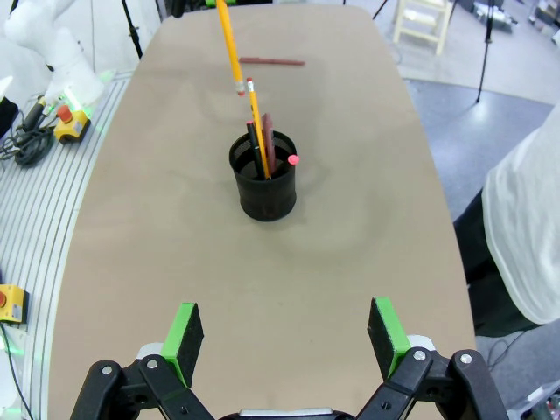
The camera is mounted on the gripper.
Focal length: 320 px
Which is nearest the camera out of the holder at column 263, row 178 and the spot at pixel column 534, row 341?
=> holder at column 263, row 178
The holder at column 263, row 178 is how far from the spot at pixel column 439, row 400 (millimetres)? Number only.
=> 340
When you look at this picture and think about how far things are from the camera, which would you say is nearer, the spot at pixel column 277, row 245 or the spot at pixel column 439, row 400?
=> spot at pixel column 439, row 400
Compute the depth of the spot at pixel column 259, row 366 in camera coordinates. (in millimetres) Number only.
=> 355
farther from camera: the spot at pixel column 364, row 360 or the spot at pixel column 375, row 335?
=> spot at pixel column 364, row 360
What's the spatial distance between the spot at pixel column 375, row 335 and the spot at pixel column 364, row 360 (millimetres)? Number only.
=> 276
Report the depth value at the spot at pixel column 16, row 148. (in millimetres) Number only.
=> 720
